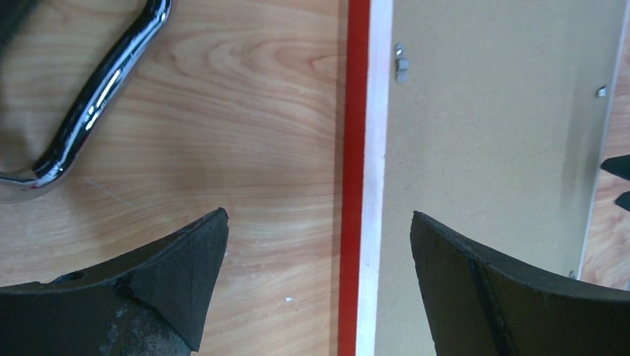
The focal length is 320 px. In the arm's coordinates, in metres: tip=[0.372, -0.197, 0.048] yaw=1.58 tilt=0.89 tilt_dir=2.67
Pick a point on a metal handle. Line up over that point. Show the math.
Metal handle: pixel (27, 183)
Spot straight below the gripper: (284, 203)
Gap right in the image ≈ -0.106 m
Gap up in the image ≈ 0.020 m
Image right, in the arm's axes = (cos(yaw), sin(yaw)) = (cos(1.58), sin(1.58)) = (-0.009, 1.000)
Image up, in the arm's axes = (-sin(yaw), cos(yaw)) = (-1.000, -0.009)
Move = gap right × image right + gap up × image up = -0.106 × (-0.009, 1.000) + 0.020 × (-1.000, -0.009) = (-0.019, -0.106) m
Goal = tip + move = (0.372, -0.197) + (-0.019, -0.106) = (0.353, -0.303) m
Length of the move = √((-0.019)² + (-0.106)²) = 0.108 m
Lined up before the move (within 0.02 m)? 0.108 ≥ 0.02, so no
